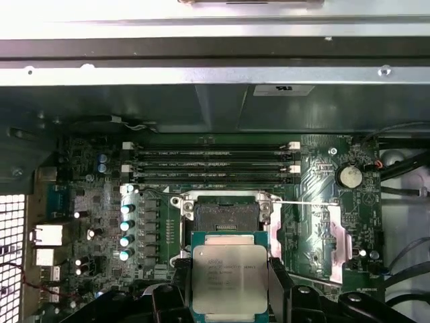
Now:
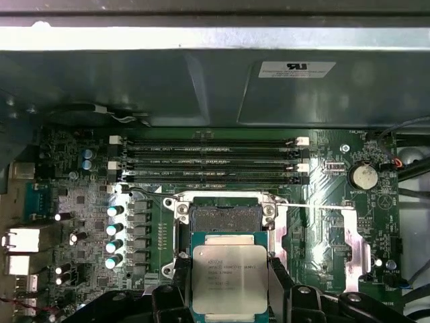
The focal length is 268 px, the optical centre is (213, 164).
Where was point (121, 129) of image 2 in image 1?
[133, 136]
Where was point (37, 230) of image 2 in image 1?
[60, 226]
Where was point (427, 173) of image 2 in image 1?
[408, 172]
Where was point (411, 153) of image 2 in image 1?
[393, 155]
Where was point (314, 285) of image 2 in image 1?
[306, 274]
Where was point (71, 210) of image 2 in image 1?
[88, 208]
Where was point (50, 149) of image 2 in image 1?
[68, 154]
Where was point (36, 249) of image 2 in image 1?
[60, 243]
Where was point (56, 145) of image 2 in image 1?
[73, 150]
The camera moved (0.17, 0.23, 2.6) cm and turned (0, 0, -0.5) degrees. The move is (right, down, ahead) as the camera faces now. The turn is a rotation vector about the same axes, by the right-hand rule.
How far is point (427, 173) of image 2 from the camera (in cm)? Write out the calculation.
In image 1: (408, 172)
Lens distortion: small
Without the rotation = (408, 172) rotated by (0, 0, 0.5) degrees = (408, 174)
Parallax in x = 408 − 427 = -19 px
Pixels from centre = 408 − 213 = 195 px
Depth = (focal length × move right − pixels from centre × move ahead) / parallax = (268 × 0.17 − 195 × 2.6) / (-19) = (45.56 − 507) / (-19) = -461.44 / (-19) = 24.3 cm
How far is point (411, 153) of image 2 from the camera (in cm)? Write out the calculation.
In image 1: (393, 155)
Lens distortion: small
Without the rotation = (393, 155) rotated by (0, 0, 0.5) degrees = (393, 157)
Parallax in x = 393 − 411 = -18 px
Pixels from centre = 393 − 213 = 180 px
Depth = (focal length × move right − pixels from centre × move ahead) / parallax = (268 × 0.17 − 180 × 2.6) / (-18) = (45.56 − 468) / (-18) = -422.44 / (-18) = 23.5 cm
